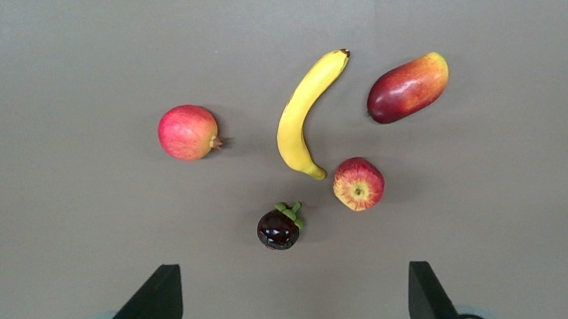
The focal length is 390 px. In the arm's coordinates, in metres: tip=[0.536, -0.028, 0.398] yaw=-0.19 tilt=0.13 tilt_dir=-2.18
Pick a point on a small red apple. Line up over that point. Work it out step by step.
Small red apple: at (360, 183)
Spot straight below the gripper: (329, 110)
Error right in the image ≈ 0.042 m
Error up in the image ≈ -0.089 m
Image right, in the arm's axes = (cos(yaw), sin(yaw)) = (cos(-0.19), sin(-0.19)) = (0.982, -0.189)
Image up, in the arm's axes = (-sin(yaw), cos(yaw)) = (0.189, 0.982)
Move = error right × image right + error up × image up = 0.042 × (0.982, -0.189) + (-0.089) × (0.189, 0.982) = (0.024, -0.095) m
Target = tip + move = (0.536, -0.028) + (0.024, -0.095) = (0.560, -0.123) m
Length of the move = √(0.024² + (-0.095)²) = 0.098 m
Lined up before the move (within 0.02 m)? 0.098 ≥ 0.02, so no
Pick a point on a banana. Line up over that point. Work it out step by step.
Banana: at (329, 67)
Spot straight below the gripper: (329, 110)
Error right in the image ≈ 0.002 m
Error up in the image ≈ 0.065 m
Image right, in the arm's axes = (cos(yaw), sin(yaw)) = (cos(-0.19), sin(-0.19)) = (0.982, -0.189)
Image up, in the arm's axes = (-sin(yaw), cos(yaw)) = (0.189, 0.982)
Move = error right × image right + error up × image up = 0.002 × (0.982, -0.189) + 0.065 × (0.189, 0.982) = (0.014, 0.063) m
Target = tip + move = (0.536, -0.028) + (0.014, 0.063) = (0.550, 0.035) m
Length of the move = √(0.014² + 0.063²) = 0.065 m
Lined up before the move (within 0.02 m)? 0.065 ≥ 0.02, so no
